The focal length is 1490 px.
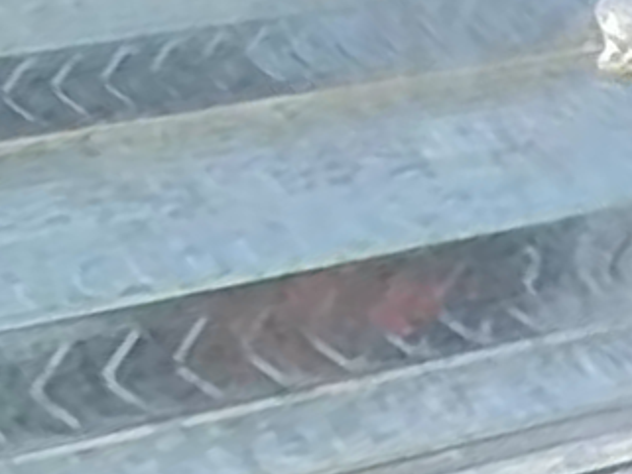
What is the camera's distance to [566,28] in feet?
3.422

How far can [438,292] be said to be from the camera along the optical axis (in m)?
0.716

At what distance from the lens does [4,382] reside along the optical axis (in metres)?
0.661

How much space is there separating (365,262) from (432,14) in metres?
0.356

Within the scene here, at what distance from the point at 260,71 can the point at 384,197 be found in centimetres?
26.5

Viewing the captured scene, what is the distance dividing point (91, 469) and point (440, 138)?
0.277 meters

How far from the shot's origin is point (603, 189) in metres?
0.744

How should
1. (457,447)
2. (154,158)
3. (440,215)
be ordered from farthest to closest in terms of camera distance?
(154,158) → (440,215) → (457,447)

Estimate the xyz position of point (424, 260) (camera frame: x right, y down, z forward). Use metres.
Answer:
(0.052, 0.011, 0.712)

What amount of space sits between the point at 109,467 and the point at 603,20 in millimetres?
534

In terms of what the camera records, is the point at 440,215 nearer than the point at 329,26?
Yes

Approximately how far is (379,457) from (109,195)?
210 mm

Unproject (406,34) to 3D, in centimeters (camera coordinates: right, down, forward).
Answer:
(6.2, -13.8, 100.7)

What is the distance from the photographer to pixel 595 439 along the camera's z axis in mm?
657

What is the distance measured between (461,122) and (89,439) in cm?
29.2

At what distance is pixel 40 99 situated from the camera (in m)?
0.941

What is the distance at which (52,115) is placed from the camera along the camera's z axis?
0.940 m

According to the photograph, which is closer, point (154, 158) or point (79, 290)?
point (79, 290)

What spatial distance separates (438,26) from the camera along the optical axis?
1.013m

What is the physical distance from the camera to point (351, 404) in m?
0.688

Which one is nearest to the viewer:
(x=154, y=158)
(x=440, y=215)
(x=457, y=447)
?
(x=457, y=447)

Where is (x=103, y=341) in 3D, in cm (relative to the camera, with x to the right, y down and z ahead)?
(-9.4, 4.6, 67.1)

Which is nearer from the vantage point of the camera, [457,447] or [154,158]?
[457,447]
